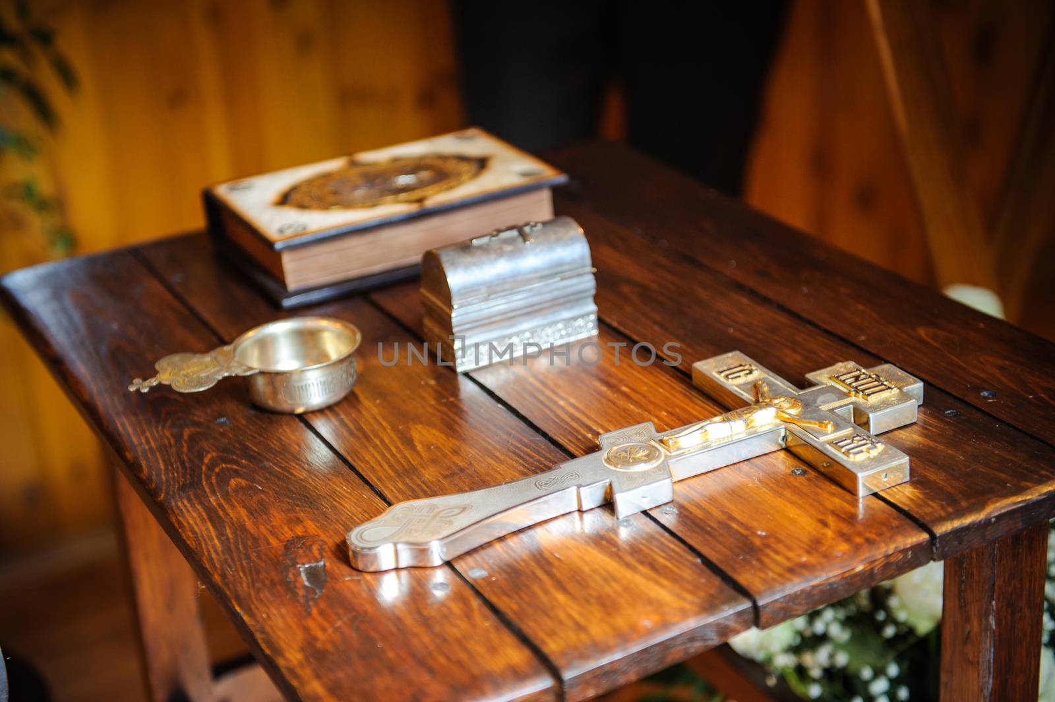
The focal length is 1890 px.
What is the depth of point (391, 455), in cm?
108.1
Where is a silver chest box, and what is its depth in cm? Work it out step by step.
Pixel: (510, 293)
Edges: (425, 318), (592, 267)
Apparent span = sqrt((592 - 425)^2 + (318 - 267)^2) = 175 px
Physical span: about 10.8 cm
Depth = focal length * physical span / apparent span = 1890 * 10.8 / 175 = 116.6 cm
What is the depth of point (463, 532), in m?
0.984
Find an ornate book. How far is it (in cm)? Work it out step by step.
Pixel: (374, 210)
Edges: (219, 241), (564, 175)
Apparent span = sqrt((564 - 219)^2 + (241 - 175)^2) = 351 px
Physical span: about 24.3 cm
Depth = focal length * physical span / apparent span = 1890 * 24.3 / 351 = 130.8 cm
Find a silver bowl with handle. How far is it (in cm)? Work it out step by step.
Pixel: (272, 364)
Edges: (129, 385), (355, 357)
Apparent span = sqrt((355 - 129)^2 + (385 - 357)^2) = 228 px
Physical span: about 13.7 cm
Depth = focal length * physical span / apparent span = 1890 * 13.7 / 228 = 113.6 cm
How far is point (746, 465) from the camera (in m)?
1.051
